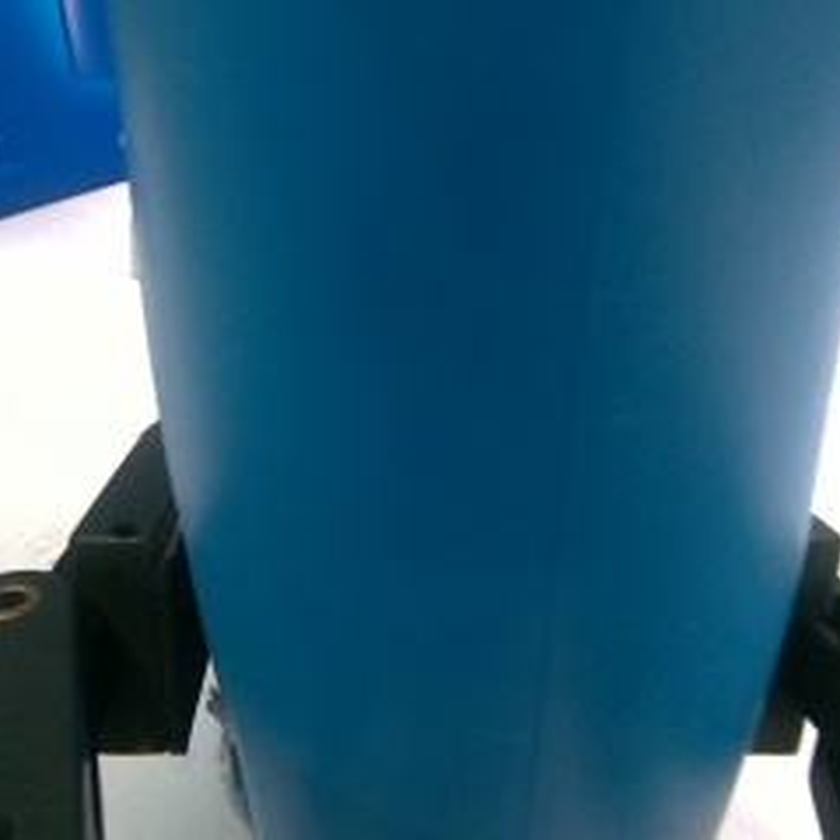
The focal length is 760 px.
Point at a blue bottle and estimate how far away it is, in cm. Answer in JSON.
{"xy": [516, 351], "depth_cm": 4.5}
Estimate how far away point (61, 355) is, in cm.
28.0
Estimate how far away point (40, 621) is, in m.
0.07
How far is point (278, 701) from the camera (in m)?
0.07
